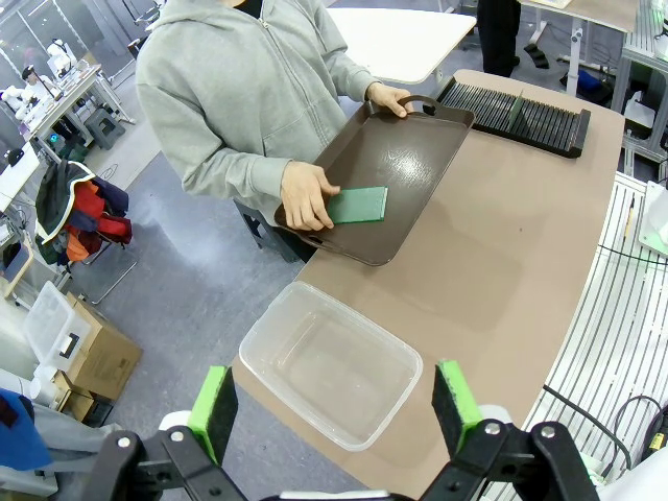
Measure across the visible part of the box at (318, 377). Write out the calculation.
Real size: about 21.7 cm
Edges: (293, 413), (362, 316)
Size in pixels = sqrt((362 - 293)^2 + (413 - 316)^2) = 119 px
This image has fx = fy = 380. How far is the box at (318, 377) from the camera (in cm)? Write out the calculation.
Depth = focal length * real size / size in pixels = 380 * 21.7 / 119 = 69.3 cm
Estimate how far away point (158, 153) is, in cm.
315.4
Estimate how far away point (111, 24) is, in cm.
461.2
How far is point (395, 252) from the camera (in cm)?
64.0
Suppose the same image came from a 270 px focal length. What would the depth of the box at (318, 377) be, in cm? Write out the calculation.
Depth = focal length * real size / size in pixels = 270 * 21.7 / 119 = 49.2 cm
